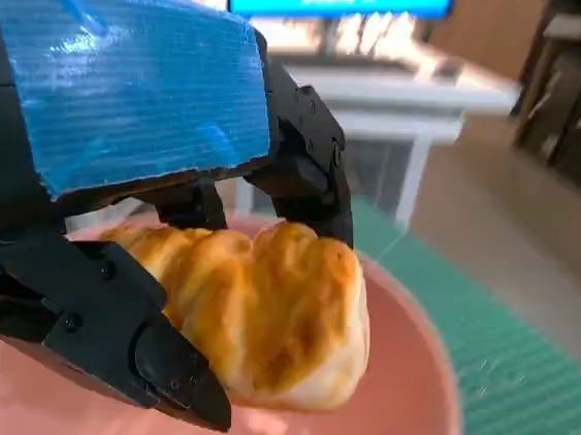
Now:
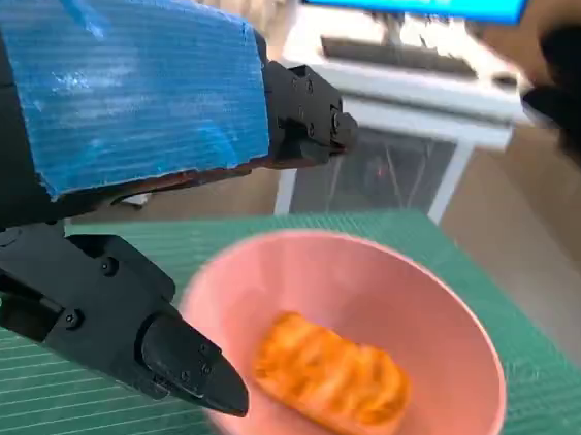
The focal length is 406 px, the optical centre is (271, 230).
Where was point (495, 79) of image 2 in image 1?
[439, 73]
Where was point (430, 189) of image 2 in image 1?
[392, 194]
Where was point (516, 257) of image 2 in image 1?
[493, 256]
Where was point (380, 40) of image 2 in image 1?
[315, 48]
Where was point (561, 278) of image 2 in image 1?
[542, 271]
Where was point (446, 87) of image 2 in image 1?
[387, 83]
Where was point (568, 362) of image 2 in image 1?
[556, 353]
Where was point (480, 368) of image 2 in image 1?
[420, 377]
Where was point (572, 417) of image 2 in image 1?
[575, 429]
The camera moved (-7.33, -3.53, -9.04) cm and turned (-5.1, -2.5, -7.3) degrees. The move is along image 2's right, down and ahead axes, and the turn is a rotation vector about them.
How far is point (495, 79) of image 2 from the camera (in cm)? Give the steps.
Same point in image 1: (439, 73)
Lens distortion: small
Corrected for the turn = (439, 73) rotated by (5.1, 2.5, 7.3) degrees = (489, 52)
Parallax in y = 52 - 79 = -27 px
Pixels from centre = 52 - 230 = -178 px
Depth = (focal length * move down - pixels from centre * move ahead) / parallax = (406 * (-3.53) - (-178) * (-9.04)) / (-27) = (-1433.18 - 1609.12) / (-27) = -3042.3 / (-27) = 112.7 cm
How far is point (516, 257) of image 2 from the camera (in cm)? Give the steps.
Same point in image 1: (493, 256)
Lens distortion: small
Corrected for the turn = (493, 256) rotated by (5.1, 2.5, 7.3) degrees = (512, 250)
Parallax in y = 250 - 257 = -7 px, too small to triangulate
Depth by eye ~ 183.2 cm
